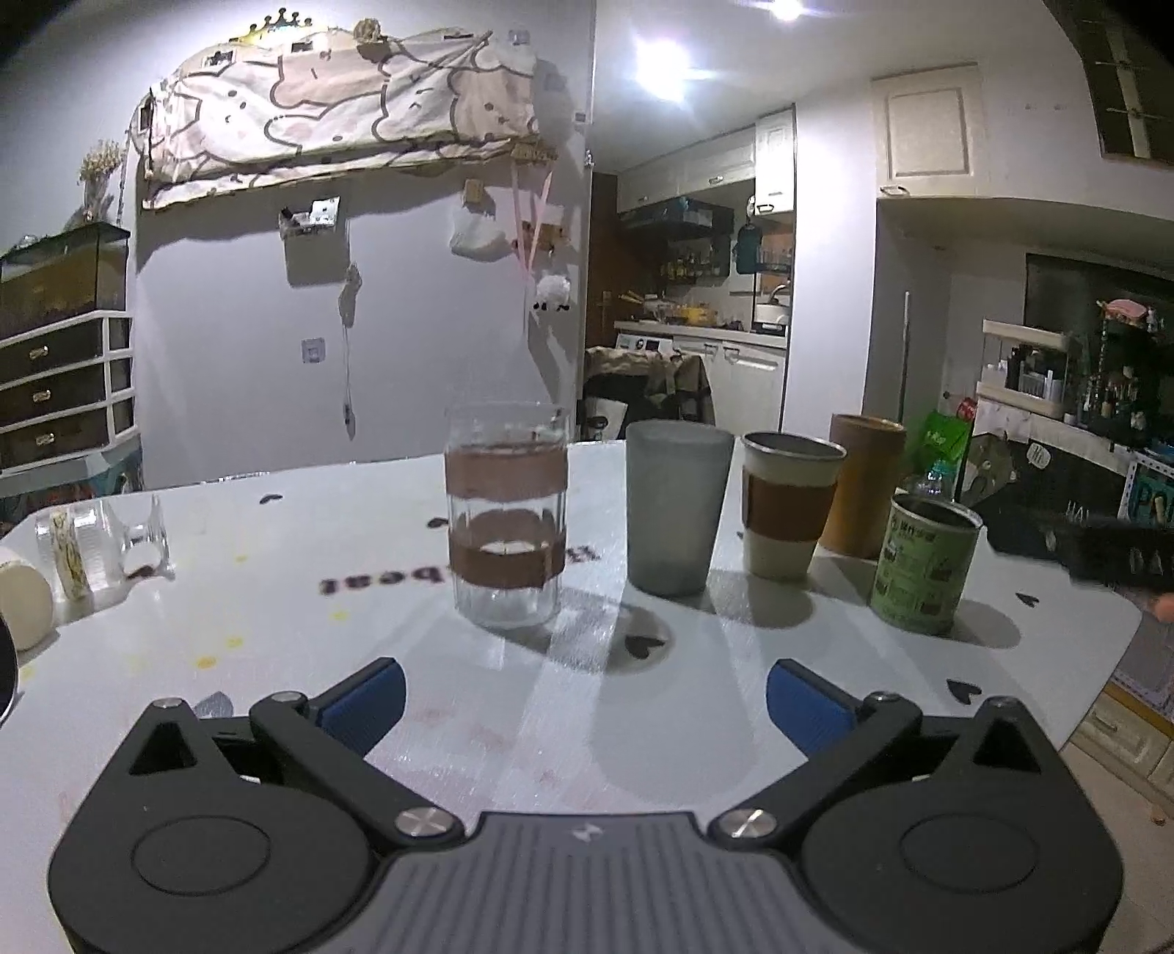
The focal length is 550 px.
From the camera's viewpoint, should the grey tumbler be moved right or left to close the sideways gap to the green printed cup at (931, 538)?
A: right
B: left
A
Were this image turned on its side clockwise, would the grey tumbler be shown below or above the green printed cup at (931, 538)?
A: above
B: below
A
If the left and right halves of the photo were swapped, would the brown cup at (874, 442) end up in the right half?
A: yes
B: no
B
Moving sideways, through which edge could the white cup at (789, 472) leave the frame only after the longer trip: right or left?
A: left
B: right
A
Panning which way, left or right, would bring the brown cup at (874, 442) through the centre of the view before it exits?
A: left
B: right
B
